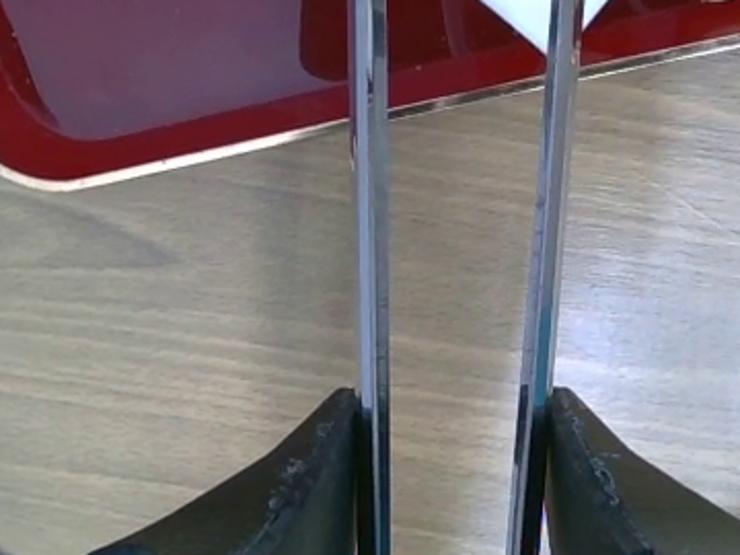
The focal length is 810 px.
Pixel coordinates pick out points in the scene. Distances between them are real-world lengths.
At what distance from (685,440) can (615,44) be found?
116mm

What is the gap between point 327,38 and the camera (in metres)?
0.201

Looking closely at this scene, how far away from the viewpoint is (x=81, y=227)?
237 mm

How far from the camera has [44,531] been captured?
11.25 inches

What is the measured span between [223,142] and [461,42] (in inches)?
2.45

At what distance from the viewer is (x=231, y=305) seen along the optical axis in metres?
0.236

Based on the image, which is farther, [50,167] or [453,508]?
[453,508]

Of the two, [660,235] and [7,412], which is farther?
[7,412]

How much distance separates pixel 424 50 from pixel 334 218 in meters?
0.051

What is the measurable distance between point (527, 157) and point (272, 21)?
0.234 feet

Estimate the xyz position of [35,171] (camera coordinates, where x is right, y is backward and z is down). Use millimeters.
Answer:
(-83, -211, -26)

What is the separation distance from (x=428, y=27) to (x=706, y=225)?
0.085 meters

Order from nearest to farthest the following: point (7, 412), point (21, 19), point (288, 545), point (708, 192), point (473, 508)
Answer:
point (288, 545), point (708, 192), point (21, 19), point (473, 508), point (7, 412)

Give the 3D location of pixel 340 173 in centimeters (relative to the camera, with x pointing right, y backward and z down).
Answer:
(-0.7, -21.5, -2.7)

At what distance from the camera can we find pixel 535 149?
20.1cm

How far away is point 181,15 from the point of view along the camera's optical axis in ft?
0.682

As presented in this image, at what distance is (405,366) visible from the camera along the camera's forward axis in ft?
0.760

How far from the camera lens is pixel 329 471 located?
0.112 m

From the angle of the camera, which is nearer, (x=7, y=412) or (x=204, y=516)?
(x=204, y=516)

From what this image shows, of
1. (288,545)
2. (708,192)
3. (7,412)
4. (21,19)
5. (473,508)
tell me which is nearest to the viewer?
(288,545)

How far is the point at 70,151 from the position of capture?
0.220 m

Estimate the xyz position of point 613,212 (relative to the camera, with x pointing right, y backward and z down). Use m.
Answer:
(0.063, -0.202, -0.017)

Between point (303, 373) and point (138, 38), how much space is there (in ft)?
0.329
